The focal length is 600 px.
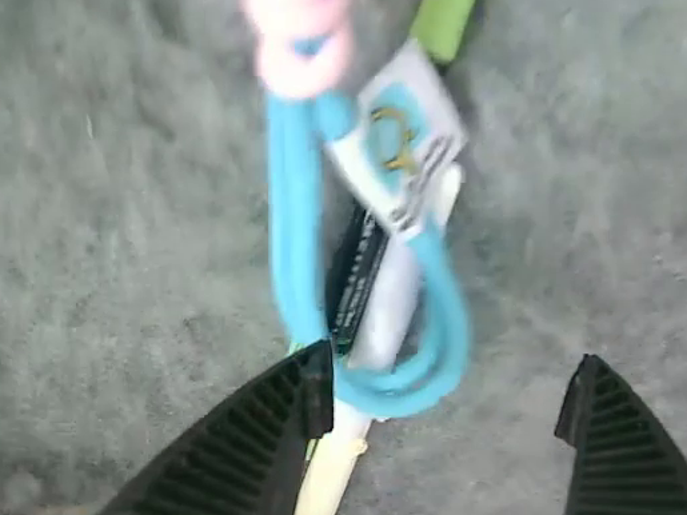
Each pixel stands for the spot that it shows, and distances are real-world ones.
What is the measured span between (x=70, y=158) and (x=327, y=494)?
0.364 ft

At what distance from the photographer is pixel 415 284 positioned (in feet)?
0.47

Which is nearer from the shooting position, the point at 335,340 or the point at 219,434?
the point at 219,434

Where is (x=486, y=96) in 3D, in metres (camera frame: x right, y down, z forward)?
(0.032, -0.036, 0.133)

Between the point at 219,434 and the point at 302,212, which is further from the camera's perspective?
the point at 302,212

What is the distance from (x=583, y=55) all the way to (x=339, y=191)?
2.44 inches

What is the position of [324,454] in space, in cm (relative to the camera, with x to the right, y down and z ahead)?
(-0.5, 5.4, 16.5)

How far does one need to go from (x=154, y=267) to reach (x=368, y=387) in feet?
0.20

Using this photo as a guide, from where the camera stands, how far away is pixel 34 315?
0.16 meters

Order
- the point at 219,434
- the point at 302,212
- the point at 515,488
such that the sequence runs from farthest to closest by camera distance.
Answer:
the point at 515,488
the point at 302,212
the point at 219,434

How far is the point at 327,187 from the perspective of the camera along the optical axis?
5.68 inches

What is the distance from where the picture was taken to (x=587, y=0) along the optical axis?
124 millimetres

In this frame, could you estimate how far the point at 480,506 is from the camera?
180 mm

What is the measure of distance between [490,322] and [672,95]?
0.07m

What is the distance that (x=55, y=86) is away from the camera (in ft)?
0.46

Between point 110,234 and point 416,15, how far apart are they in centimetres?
8.9

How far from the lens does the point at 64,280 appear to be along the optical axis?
0.16m

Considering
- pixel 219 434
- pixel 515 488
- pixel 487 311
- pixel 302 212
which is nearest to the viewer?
pixel 219 434

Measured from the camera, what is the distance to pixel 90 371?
0.17 m

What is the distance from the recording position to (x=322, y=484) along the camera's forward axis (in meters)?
0.17

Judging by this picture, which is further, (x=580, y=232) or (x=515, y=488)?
(x=515, y=488)

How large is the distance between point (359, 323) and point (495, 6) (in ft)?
0.26

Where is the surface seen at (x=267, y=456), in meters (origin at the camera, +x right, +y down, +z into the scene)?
(-0.012, 0.032, 0.097)
